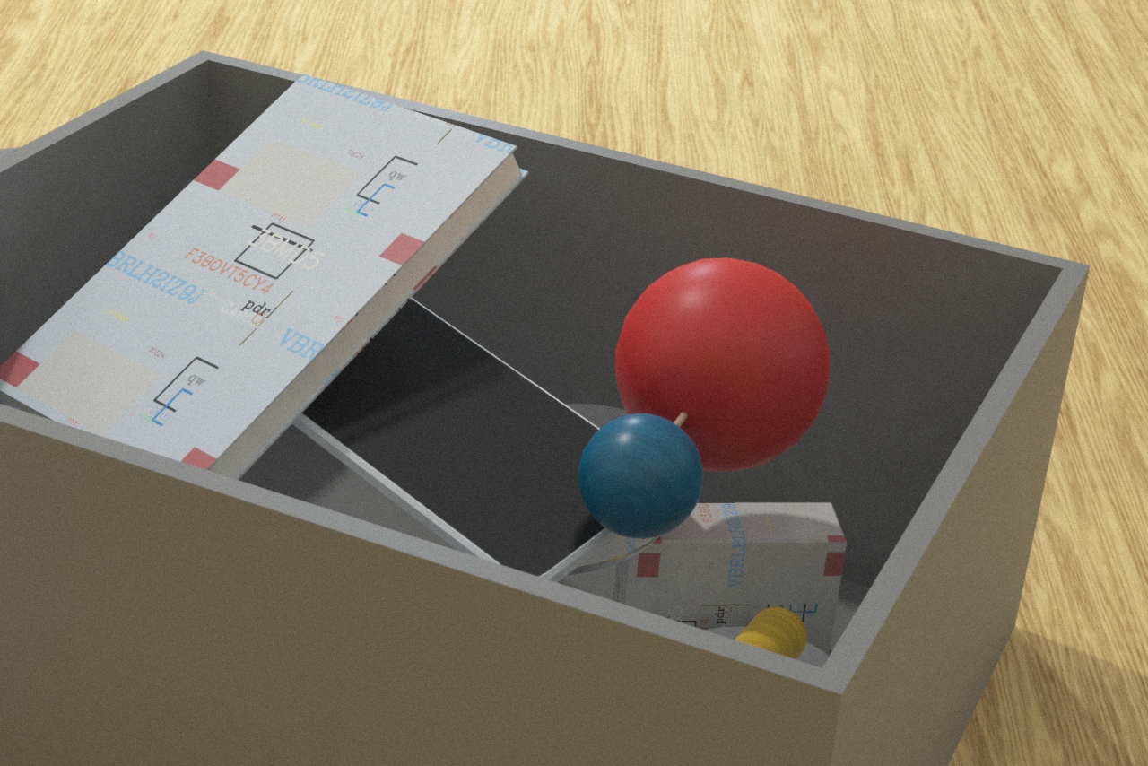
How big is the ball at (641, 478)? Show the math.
Actual span ≈ 4.2 cm
Opposite edges: (641, 413), (641, 538)
Span in the image = 538 − 413 = 125 px
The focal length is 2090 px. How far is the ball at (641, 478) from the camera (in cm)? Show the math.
Depth = focal length × actual span ÷ span in the image = 2090 × 4.2 ÷ 125 = 70.2 cm
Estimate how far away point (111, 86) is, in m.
1.330
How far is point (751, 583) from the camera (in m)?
0.807
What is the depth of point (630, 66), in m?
1.418
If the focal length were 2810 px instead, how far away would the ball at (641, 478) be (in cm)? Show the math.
Depth = focal length × actual span ÷ span in the image = 2810 × 4.2 ÷ 125 = 94.4 cm
